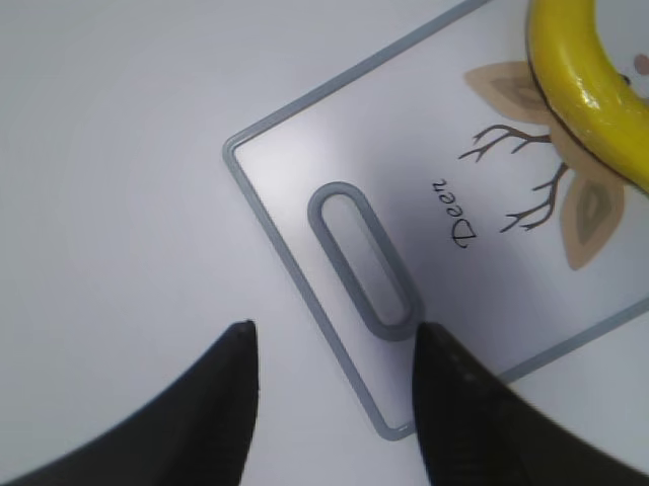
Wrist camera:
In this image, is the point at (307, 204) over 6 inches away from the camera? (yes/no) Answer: yes
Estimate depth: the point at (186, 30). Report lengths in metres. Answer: 0.320 metres
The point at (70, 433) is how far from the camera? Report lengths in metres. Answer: 0.341 metres
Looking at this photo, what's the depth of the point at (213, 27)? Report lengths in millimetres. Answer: 319 millimetres
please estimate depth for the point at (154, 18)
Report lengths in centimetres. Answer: 32.0 centimetres
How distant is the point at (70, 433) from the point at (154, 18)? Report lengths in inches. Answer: 11.1 inches
